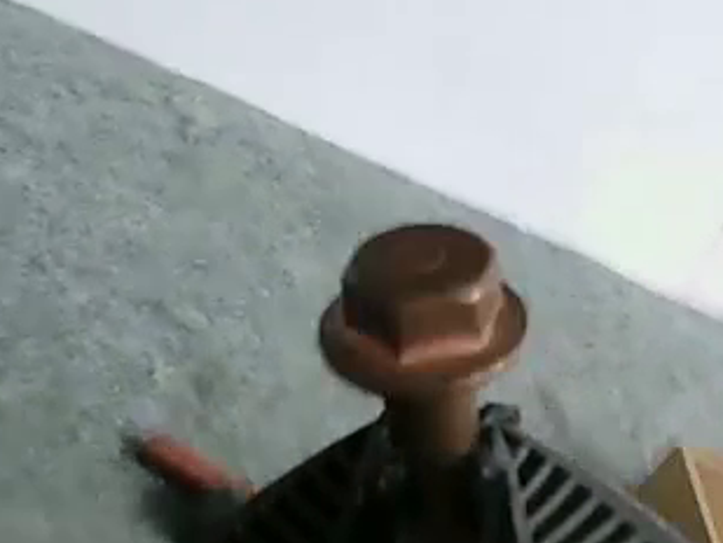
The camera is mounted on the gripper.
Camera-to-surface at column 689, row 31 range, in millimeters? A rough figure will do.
496 mm
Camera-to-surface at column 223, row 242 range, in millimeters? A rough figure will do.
352 mm
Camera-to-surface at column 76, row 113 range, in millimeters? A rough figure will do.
361 mm
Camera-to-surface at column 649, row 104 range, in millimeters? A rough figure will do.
520 mm
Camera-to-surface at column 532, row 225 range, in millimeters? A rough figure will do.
553 mm
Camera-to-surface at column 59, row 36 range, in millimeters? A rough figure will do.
391 mm
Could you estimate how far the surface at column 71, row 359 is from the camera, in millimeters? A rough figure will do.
277 mm
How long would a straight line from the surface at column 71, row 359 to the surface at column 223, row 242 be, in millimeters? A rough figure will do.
86 mm
